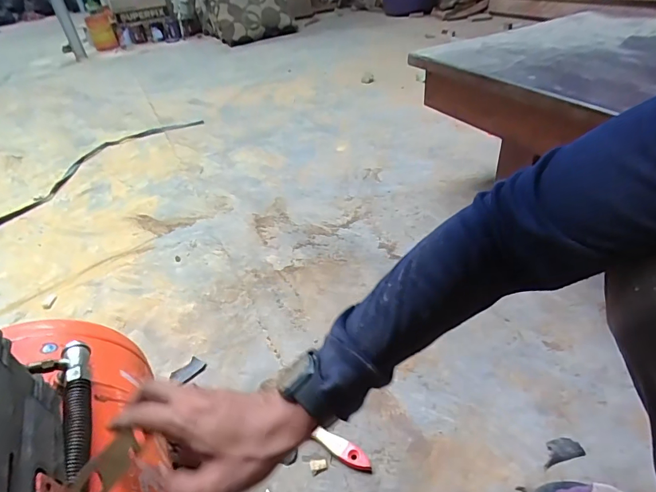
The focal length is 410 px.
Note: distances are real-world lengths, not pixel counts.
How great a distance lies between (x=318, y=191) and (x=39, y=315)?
744 millimetres

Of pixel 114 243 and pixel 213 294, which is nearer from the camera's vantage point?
pixel 213 294

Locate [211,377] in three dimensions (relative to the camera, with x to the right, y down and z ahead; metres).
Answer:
(-0.199, 0.223, 0.685)

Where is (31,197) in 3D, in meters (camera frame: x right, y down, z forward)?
(-0.963, -0.158, 1.313)

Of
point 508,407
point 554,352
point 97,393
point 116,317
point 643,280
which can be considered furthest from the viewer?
point 116,317

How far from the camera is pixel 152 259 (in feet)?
3.201

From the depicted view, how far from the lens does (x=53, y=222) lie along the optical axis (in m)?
1.154

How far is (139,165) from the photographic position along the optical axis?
4.643 ft

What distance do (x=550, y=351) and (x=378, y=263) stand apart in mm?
364

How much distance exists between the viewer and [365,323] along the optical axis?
32.9cm

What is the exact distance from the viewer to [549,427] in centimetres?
56.6

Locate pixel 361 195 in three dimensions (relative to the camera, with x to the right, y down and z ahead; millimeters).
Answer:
(95, -144, 1151)

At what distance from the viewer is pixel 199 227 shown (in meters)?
1.074

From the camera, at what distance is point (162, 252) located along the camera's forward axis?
3.282 ft

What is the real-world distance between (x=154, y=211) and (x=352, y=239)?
59.1cm

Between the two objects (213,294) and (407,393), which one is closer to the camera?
(407,393)

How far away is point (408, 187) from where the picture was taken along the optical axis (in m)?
1.167

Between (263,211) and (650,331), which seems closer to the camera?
(650,331)

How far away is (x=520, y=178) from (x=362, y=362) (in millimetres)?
189

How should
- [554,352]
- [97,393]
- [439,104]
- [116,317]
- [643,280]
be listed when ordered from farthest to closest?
[439,104]
[116,317]
[554,352]
[97,393]
[643,280]

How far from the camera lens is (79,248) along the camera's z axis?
103.0 centimetres

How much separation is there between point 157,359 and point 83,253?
0.448 metres

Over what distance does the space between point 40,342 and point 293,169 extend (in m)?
0.977
